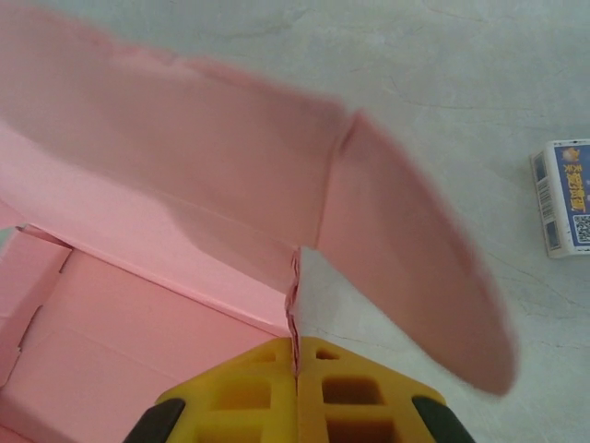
Is the spot at 477,377 nearer the camera than the spot at 363,97, or is it the reverse? Reply in plain English. Of the spot at 477,377 and the spot at 363,97, the shallower in depth is the spot at 477,377.
Has the spot at 115,191 got more than 300 millimeters of space between it and the camera? (Y/N) N
Estimate how far from the lens the spot at 29,331 is. No need to be exact. Reply in plain English. The spot at 29,331 sits 204 millimeters from the camera.
Depth of the spot at 218,223 from the viewer? No need to be exact. Reply in plain English. The depth of the spot at 218,223 is 212 millimeters.
how far away is the spot at 145,325 from the camera in this shot
No need to be exact. Reply in plain English. From where the picture was taken, the spot at 145,325 is about 200 millimeters away.
distance from camera to the spot at 258,318? No need to be exact. Reply in plain English. The estimated depth of the spot at 258,318 from the camera is 191 millimeters.
